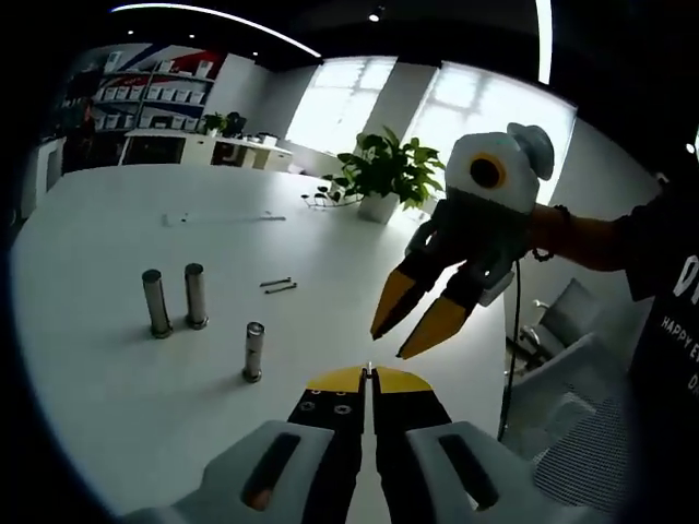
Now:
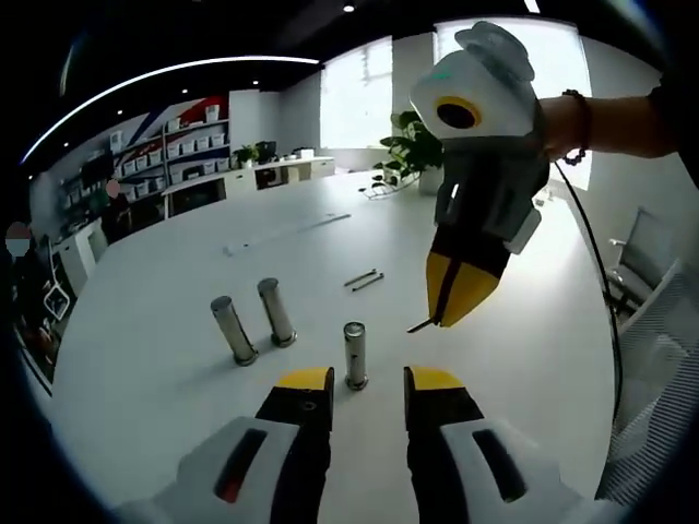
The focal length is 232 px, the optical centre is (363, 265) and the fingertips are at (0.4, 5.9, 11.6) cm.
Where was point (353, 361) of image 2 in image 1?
[250, 356]
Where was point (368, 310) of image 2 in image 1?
[275, 314]
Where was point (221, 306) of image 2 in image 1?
[150, 278]
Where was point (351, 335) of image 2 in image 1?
[252, 333]
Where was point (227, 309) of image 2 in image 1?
[156, 283]
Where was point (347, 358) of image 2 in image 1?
[246, 352]
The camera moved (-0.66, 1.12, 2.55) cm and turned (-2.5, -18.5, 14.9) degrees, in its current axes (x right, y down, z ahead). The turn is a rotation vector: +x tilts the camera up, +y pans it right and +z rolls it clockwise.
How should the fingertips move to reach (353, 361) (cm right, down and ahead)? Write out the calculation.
Same point in image 1: (250, 356)
Lens distortion: too large to triangulate
Estimated depth: about 15.0 cm
Right of the camera: about -0.7 cm
Down from the camera: about 6.6 cm
From the fingertips = (right, down, depth) - fingertips = (-0.7, 6.6, 15.0) - (0.4, 5.9, 11.6) = (-1.1, 0.7, 3.4) cm
Between the fingers? no
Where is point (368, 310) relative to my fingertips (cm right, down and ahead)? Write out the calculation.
Same point in image 1: (275, 314)
Lens distortion: small
Corrected for the turn = (275, 314) rotated by (2.5, 18.5, -14.9) degrees = (366, 311)
Parallax in x = 366 - 368 = -2 px, too small to triangulate
Estimated depth: about 25.3 cm
Right of the camera = (x - centre x) * depth / focal length = (368 - 363) * 25.3 / 232 = 0.5 cm
Down from the camera = (y - centre y) * depth / focal length = (310 - 265) * 25.3 / 232 = 4.9 cm
From the fingertips = (right, down, depth) - fingertips = (0.5, 4.9, 25.3) - (0.4, 5.9, 11.6) = (0.1, -1.0, 13.7) cm
Between the fingers? no
